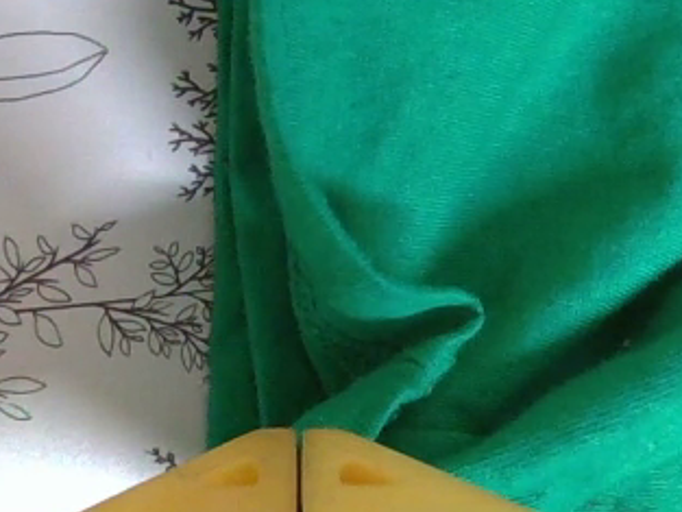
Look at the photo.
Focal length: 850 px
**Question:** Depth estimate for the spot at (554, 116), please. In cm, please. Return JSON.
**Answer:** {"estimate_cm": 14.3}

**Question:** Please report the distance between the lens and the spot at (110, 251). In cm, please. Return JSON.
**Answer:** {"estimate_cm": 11.2}

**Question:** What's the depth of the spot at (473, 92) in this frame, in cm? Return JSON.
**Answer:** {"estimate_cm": 13.3}

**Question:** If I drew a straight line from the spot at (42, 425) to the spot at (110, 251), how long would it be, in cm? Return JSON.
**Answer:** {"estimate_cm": 2.4}

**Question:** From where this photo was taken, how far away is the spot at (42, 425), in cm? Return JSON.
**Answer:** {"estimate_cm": 11.0}

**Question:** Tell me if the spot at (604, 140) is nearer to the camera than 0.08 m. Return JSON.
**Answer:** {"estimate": false}

